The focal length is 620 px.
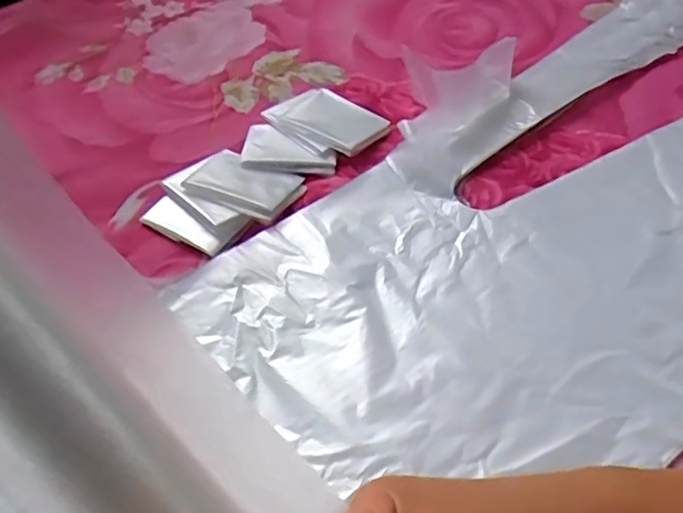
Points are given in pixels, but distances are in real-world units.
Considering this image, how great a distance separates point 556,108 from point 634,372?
262mm

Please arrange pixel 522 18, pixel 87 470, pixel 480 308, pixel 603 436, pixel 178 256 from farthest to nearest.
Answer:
1. pixel 522 18
2. pixel 178 256
3. pixel 480 308
4. pixel 603 436
5. pixel 87 470

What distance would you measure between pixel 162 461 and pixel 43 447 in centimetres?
2.9

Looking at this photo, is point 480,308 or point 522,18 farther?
point 522,18

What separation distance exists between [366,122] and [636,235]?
0.245m

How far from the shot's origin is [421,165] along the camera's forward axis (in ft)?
1.694

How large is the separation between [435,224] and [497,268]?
6.3 centimetres

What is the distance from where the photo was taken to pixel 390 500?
0.716 ft

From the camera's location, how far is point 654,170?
0.507 metres

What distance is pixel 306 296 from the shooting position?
1.490 feet

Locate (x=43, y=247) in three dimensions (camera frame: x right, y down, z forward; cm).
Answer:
(-8.9, -0.3, 18.4)

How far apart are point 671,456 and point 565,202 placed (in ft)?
0.666

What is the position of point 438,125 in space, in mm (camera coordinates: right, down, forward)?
(86, -116, 546)

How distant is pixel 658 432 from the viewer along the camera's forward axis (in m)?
0.380

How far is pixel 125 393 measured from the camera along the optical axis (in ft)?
0.553

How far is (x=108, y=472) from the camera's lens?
155 mm

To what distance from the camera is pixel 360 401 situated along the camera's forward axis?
40.2cm

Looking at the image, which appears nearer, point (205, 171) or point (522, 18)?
point (205, 171)

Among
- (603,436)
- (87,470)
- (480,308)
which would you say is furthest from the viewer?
(480,308)

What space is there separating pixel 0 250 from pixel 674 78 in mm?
604

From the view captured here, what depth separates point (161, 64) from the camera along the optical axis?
653 millimetres

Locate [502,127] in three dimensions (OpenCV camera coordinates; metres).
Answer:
(0.145, -0.116, 0.553)

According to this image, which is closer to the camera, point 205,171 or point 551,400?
point 551,400
